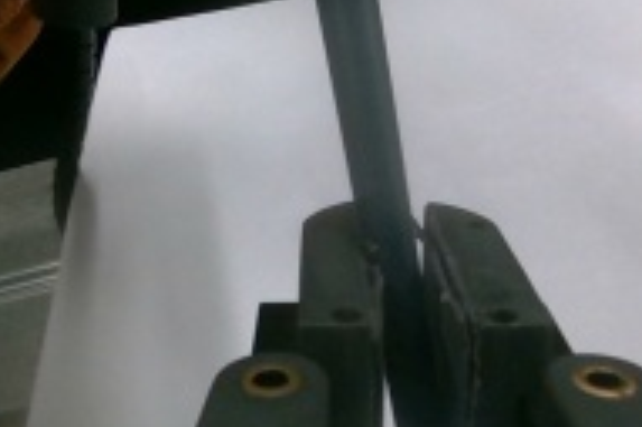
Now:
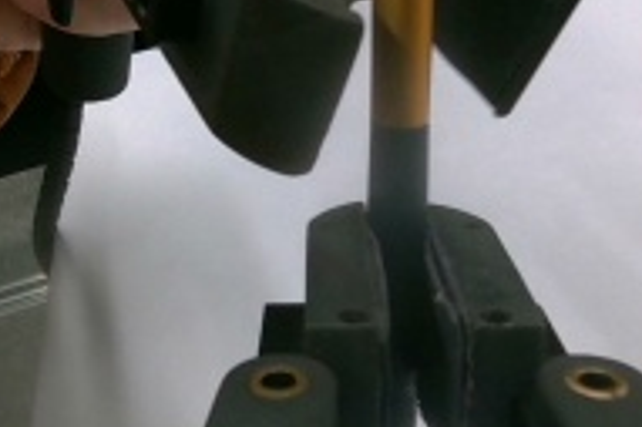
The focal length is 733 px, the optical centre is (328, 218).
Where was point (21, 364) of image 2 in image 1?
[34, 347]
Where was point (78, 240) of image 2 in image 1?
[98, 179]
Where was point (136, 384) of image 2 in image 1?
[148, 308]
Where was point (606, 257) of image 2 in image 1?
[621, 209]
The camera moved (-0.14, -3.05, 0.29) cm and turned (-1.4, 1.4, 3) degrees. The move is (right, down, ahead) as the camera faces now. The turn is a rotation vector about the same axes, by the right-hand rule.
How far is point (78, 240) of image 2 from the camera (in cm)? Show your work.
Match in image 1: (98, 179)
Lens distortion: small
Without the rotation = (98, 179) rotated by (1.4, -1.4, -3) degrees = (76, 173)
Shift in y = 173 − 240 = -67 px
Pixels from centre = 173 − 218 = -45 px
Depth = (focal length × move down − pixels from centre × move ahead) ÷ shift = (733 × (-3.05) − (-45) × 0.29) ÷ (-67) = (-2235.65 − (-13.05)) ÷ (-67) = -2222.6 ÷ (-67) = 33.2 cm
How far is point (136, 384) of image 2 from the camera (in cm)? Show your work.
Match in image 1: (148, 308)
Lens distortion: small
Without the rotation = (148, 308) rotated by (1.4, -1.4, -3) degrees = (134, 300)
Shift in y = 300 − 384 = -84 px
Pixels from centre = 300 − 218 = 82 px
Depth = (focal length × move down − pixels from centre × move ahead) ÷ shift = (733 × (-3.05) − 82 × 0.29) ÷ (-84) = (-2235.65 − 23.78) ÷ (-84) = -2259.43 ÷ (-84) = 26.9 cm
